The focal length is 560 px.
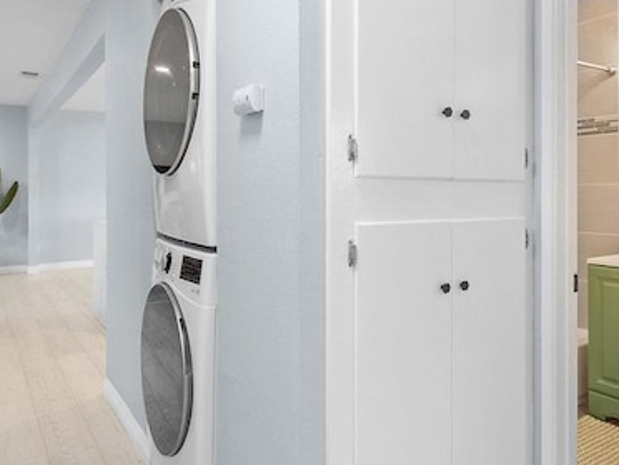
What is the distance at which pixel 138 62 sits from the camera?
262cm

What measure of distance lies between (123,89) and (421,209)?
1.97 meters

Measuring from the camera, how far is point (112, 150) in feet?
10.3

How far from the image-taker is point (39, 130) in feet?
27.2

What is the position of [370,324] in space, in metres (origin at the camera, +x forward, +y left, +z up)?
(1.38, -0.15, -0.22)

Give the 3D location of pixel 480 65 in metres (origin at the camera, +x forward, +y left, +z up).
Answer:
(1.53, -0.49, 0.48)

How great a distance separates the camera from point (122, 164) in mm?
2946

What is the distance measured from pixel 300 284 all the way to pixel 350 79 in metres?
0.51

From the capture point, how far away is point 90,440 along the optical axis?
286 centimetres

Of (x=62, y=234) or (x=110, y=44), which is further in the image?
(x=62, y=234)

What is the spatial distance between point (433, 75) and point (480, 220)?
44 centimetres

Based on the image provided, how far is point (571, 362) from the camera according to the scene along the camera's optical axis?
1685 mm

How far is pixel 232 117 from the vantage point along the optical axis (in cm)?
170

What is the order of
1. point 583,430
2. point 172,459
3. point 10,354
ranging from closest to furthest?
point 172,459, point 583,430, point 10,354

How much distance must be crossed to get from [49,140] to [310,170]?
8.22 meters

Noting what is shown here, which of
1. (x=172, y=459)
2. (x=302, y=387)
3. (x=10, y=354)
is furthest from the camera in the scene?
(x=10, y=354)

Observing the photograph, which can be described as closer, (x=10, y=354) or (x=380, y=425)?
(x=380, y=425)

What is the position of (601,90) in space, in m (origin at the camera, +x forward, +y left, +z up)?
(3.18, -1.80, 0.87)

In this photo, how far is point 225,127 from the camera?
1742 mm

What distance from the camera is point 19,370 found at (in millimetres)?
4022

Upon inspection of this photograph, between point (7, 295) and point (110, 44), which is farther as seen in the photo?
point (7, 295)

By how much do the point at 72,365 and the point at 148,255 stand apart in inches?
76.5

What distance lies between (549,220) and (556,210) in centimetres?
4
